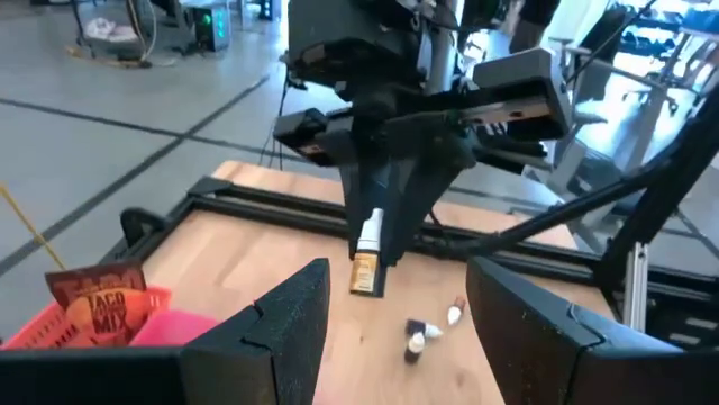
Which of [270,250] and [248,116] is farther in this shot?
[248,116]

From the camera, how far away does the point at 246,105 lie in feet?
10.50

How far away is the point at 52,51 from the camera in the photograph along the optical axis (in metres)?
3.65

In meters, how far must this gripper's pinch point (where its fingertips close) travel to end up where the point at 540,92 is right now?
0.11

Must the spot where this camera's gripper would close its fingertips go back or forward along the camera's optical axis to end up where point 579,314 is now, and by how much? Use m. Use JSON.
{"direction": "back", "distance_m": 0.041}

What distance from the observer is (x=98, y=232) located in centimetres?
171.0

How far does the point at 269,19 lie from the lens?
5.24 metres

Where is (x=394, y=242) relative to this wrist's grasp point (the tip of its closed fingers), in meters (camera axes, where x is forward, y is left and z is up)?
(0.088, -0.007, -0.001)

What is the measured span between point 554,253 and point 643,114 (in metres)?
1.44

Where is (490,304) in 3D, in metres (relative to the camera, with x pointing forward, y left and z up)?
(0.089, -0.031, -0.024)

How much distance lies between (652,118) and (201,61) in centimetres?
415.2

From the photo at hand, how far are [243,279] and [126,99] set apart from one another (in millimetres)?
3197

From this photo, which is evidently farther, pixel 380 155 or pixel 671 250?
pixel 671 250

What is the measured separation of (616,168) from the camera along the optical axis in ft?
5.38

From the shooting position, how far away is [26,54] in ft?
11.37

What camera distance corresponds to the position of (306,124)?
9.49 inches

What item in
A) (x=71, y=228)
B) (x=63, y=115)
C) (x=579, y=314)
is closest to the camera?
(x=579, y=314)

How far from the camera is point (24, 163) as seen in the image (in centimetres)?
208.2

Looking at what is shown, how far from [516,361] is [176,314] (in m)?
0.40

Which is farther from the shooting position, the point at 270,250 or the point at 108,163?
the point at 108,163

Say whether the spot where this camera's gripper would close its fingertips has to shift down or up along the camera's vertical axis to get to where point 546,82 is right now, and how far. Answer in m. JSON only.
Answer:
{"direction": "up", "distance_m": 0.071}

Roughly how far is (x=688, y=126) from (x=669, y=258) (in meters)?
2.17

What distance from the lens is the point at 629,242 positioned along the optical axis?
1.807 feet

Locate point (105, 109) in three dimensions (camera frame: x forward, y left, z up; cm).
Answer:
(277.9, 198.8, 74.4)

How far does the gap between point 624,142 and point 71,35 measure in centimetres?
542.3

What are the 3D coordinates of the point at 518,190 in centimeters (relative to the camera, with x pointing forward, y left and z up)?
(258.2, -110.9, 11.0)

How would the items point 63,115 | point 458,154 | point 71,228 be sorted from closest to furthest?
point 458,154 < point 71,228 < point 63,115
